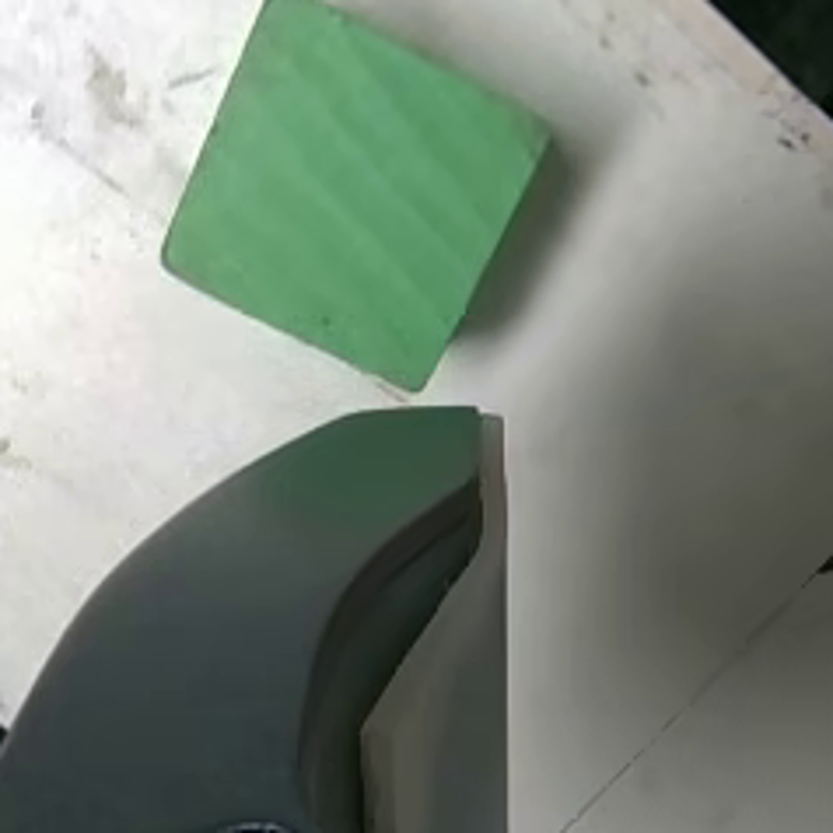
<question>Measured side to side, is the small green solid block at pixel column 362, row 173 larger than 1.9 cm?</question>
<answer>Yes</answer>
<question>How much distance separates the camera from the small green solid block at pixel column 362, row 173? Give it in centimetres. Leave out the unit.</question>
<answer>18</answer>
